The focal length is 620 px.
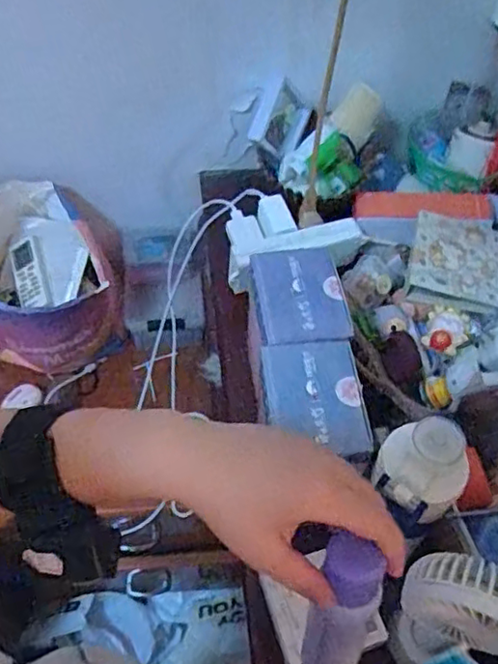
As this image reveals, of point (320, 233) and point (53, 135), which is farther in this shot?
point (53, 135)

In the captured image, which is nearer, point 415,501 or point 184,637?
point 415,501

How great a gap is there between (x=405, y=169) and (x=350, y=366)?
1.523 ft

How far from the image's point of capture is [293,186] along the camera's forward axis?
2.652 ft

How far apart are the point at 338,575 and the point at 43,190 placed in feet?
2.53

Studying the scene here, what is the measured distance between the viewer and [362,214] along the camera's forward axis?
2.753ft

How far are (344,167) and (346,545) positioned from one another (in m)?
0.60

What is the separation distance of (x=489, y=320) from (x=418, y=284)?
95 mm

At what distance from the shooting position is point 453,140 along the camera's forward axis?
2.876 ft

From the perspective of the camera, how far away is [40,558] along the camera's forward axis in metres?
0.35

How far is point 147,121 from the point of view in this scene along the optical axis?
92.3 centimetres

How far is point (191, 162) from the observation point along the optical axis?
968 millimetres

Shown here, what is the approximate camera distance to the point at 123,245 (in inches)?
43.14

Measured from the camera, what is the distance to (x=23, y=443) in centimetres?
34.8

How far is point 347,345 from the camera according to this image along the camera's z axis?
56.8 cm

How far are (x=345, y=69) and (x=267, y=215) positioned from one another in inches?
9.68

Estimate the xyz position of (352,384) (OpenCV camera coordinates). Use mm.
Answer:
(90, 45, 537)

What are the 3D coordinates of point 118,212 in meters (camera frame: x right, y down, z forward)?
(-0.217, -0.200, 1.063)

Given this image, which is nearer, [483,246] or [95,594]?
[483,246]

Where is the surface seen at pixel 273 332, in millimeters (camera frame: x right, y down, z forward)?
(23, 1, 564)

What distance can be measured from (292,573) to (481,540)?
25.8cm

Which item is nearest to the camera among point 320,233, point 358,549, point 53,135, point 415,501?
point 358,549

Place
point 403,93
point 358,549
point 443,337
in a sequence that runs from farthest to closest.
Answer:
point 403,93, point 443,337, point 358,549
